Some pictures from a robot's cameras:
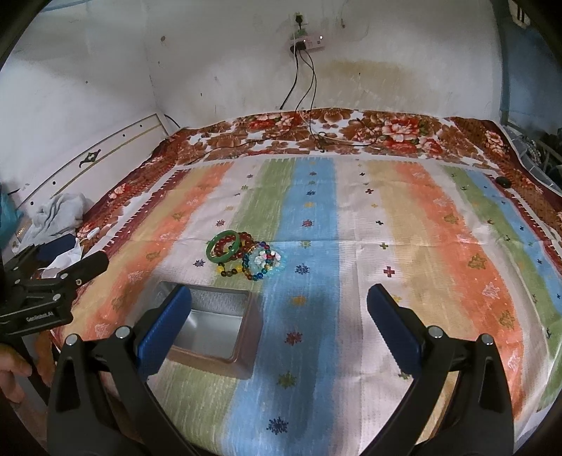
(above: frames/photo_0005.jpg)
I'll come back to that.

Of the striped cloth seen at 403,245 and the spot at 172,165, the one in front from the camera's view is the striped cloth seen at 403,245.
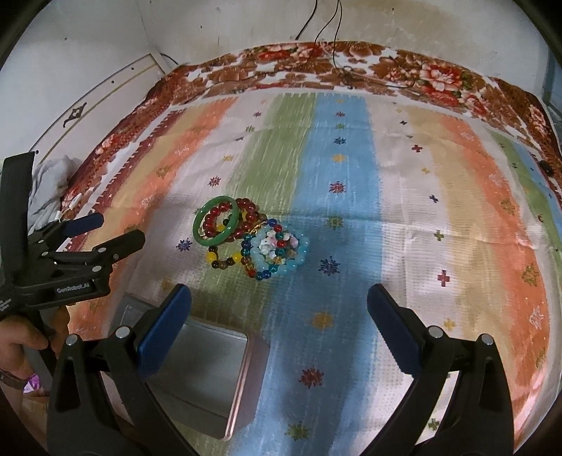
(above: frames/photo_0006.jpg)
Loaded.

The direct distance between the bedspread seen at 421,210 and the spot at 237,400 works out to 294mm.
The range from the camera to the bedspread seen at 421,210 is 245mm.
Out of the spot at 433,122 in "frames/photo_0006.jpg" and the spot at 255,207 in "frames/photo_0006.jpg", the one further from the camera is the spot at 433,122 in "frames/photo_0006.jpg".
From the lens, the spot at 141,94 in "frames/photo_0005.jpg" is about 934mm away.
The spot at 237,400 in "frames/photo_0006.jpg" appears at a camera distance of 111mm.
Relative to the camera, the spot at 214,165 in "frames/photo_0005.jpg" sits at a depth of 754mm.
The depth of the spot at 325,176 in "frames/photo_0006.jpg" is 303mm.
